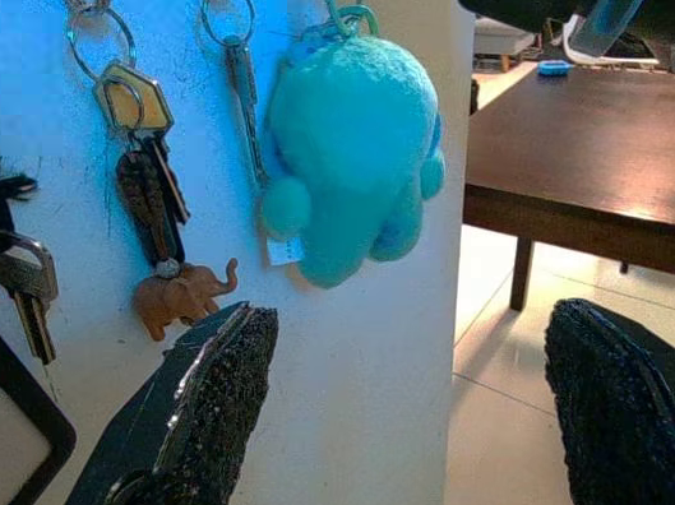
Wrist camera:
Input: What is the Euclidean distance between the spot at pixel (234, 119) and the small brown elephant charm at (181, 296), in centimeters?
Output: 6.2
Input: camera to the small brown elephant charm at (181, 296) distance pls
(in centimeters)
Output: 16.1
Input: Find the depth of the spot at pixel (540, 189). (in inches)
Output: 25.1
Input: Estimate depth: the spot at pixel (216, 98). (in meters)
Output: 0.169
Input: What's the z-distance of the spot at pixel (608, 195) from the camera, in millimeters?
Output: 615
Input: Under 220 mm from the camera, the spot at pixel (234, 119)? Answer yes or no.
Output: Yes.
